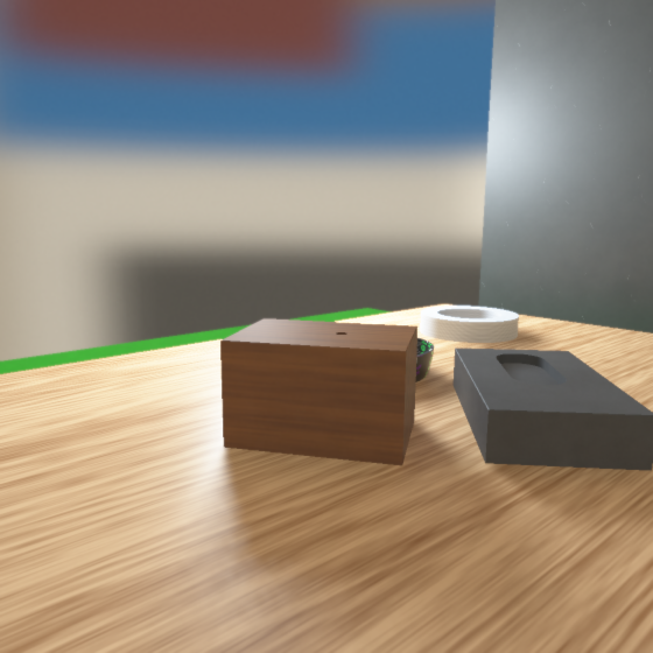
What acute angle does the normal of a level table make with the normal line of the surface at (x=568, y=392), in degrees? 0 deg
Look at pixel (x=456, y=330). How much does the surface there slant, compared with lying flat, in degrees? 90 deg
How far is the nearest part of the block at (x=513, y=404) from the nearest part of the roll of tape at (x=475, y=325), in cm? 17.1 cm
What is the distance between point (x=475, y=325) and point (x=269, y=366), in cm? 36.8 cm
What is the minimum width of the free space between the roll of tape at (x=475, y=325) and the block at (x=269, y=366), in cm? 27.0 cm
